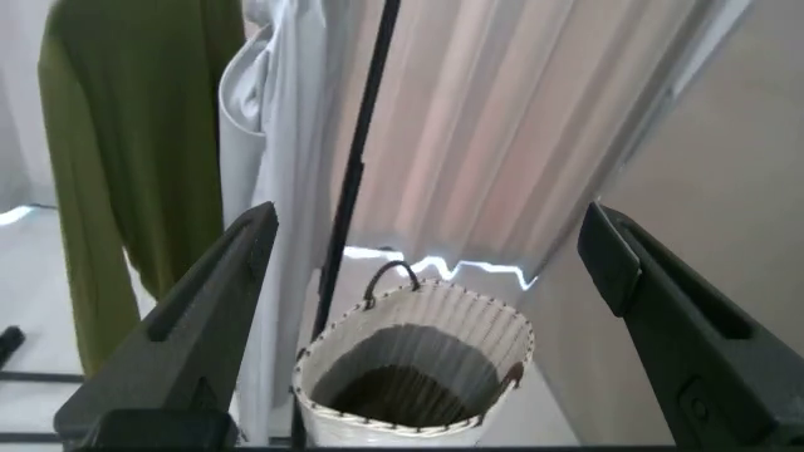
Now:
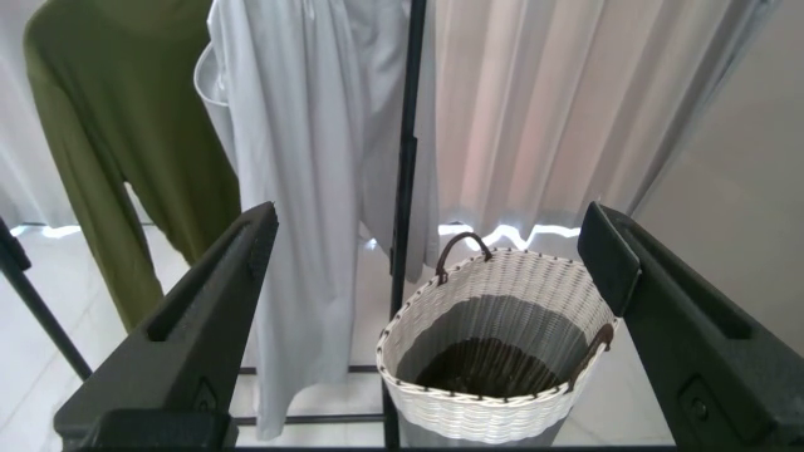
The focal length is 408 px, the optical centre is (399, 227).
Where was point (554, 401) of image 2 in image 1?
[463, 433]
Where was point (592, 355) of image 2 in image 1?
[502, 392]
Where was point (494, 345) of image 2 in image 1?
[411, 374]
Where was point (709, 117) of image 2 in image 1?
[621, 183]
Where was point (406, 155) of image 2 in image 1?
[352, 177]
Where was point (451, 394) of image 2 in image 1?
[366, 421]
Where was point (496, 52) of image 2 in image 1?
[447, 92]
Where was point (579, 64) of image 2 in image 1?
[519, 117]
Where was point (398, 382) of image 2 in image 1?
[314, 405]
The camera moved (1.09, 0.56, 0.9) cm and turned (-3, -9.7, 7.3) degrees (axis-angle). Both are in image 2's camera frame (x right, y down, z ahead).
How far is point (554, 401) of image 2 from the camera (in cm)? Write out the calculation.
Same point in image 1: (463, 433)
Lens distortion: small
Without the rotation = (463, 433) rotated by (3, 9.7, -7.3) degrees = (559, 401)
Shift in x = 559 - 554 = 5 px, too small to triangulate
Depth ≈ 59.3 cm
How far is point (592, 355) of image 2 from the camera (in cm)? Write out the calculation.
Same point in image 1: (502, 392)
Lens distortion: small
Without the rotation = (502, 392) rotated by (3, 9.7, -7.3) degrees = (597, 358)
Shift in x = 597 - 592 = 5 px, too small to triangulate
Depth ≈ 63.9 cm
